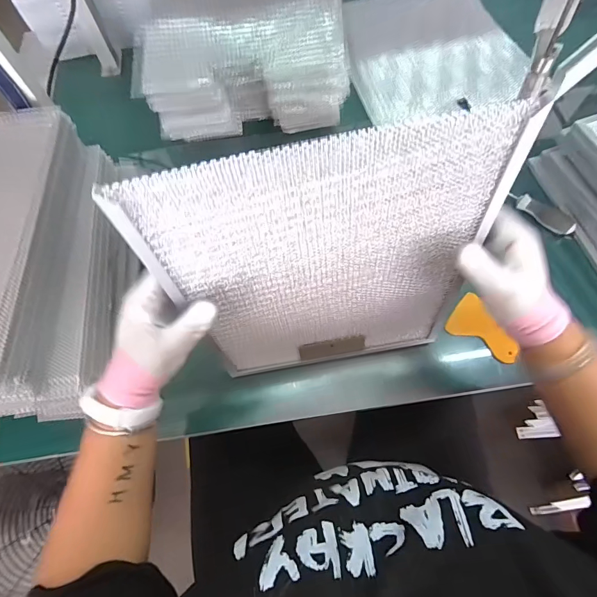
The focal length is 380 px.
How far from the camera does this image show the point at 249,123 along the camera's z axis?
0.683 m

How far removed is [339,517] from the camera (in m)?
0.298

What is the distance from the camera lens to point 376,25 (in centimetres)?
76.8

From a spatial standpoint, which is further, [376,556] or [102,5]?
[102,5]

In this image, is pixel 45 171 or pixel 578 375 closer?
pixel 578 375

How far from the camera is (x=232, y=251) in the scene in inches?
11.74

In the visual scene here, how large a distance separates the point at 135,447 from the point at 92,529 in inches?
2.91

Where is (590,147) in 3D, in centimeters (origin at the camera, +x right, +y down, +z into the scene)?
(39.5, -20.4, 51.0)

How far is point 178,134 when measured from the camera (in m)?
0.571

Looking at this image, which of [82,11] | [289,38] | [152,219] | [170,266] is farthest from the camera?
[82,11]

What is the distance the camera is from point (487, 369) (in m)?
0.515

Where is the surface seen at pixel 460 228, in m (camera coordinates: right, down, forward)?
(0.139, -0.059, 0.322)

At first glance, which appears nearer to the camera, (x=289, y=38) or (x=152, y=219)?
(x=152, y=219)

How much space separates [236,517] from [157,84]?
70.8 centimetres

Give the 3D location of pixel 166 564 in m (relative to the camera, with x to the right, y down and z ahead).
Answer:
(-0.207, 0.417, 0.591)

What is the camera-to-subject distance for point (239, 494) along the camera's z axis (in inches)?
26.98

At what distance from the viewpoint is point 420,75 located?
2.259 feet

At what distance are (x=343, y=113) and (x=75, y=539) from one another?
0.700 metres

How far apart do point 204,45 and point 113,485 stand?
56.1 centimetres

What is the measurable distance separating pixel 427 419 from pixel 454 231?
1.503ft

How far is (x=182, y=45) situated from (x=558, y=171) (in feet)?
1.904

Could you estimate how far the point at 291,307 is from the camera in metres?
0.387

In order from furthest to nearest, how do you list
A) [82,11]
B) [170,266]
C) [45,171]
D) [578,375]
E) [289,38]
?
[82,11]
[289,38]
[45,171]
[578,375]
[170,266]
